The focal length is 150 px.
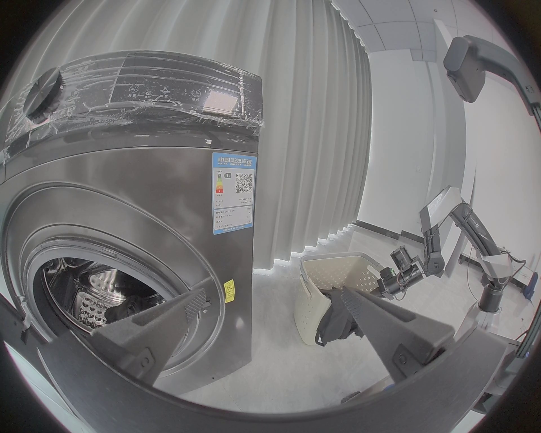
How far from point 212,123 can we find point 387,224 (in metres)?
2.471

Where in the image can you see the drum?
[95,292]

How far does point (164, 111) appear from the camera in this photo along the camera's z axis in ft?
0.349

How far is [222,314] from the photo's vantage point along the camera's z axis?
0.252 meters

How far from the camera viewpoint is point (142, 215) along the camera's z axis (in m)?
0.133

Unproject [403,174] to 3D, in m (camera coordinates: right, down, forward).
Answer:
(1.810, -0.569, 1.520)

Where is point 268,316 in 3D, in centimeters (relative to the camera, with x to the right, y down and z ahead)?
(-0.7, 51.7, 66.3)

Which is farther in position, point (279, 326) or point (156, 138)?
point (279, 326)

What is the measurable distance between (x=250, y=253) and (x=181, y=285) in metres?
0.125

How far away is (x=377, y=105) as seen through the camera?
1.475 metres

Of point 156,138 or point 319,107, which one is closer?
point 156,138

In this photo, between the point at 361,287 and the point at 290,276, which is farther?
the point at 290,276

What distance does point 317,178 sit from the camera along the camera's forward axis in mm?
1087

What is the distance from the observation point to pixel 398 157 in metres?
1.509

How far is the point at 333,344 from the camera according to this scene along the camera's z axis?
0.506 metres

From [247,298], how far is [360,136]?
1985mm

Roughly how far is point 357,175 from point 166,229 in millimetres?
2039

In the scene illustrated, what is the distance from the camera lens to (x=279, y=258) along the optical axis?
1105 mm
